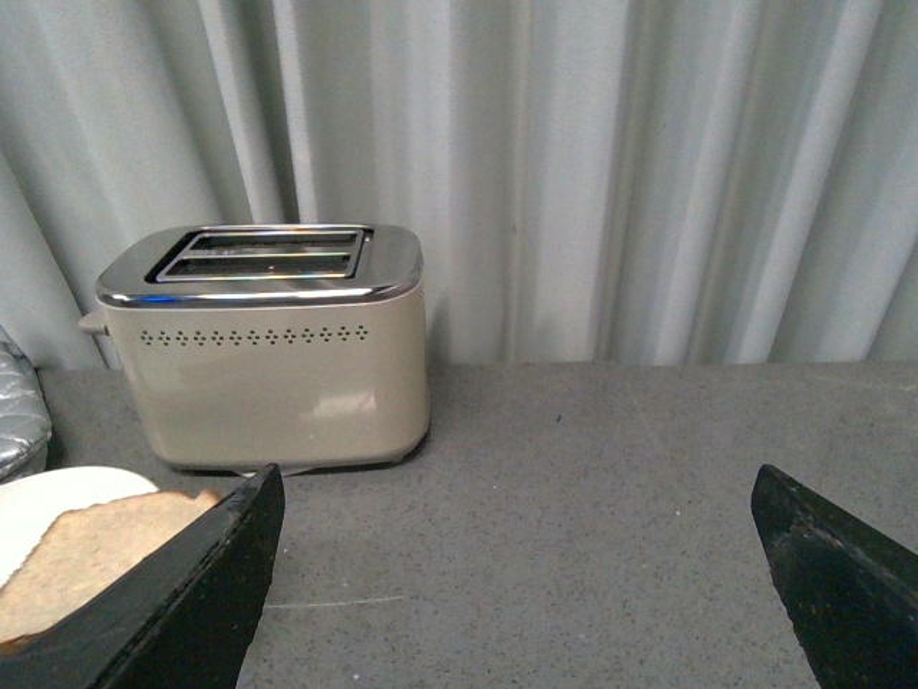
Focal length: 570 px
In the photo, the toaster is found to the left of the gripper.
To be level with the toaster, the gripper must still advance 30.0 cm.
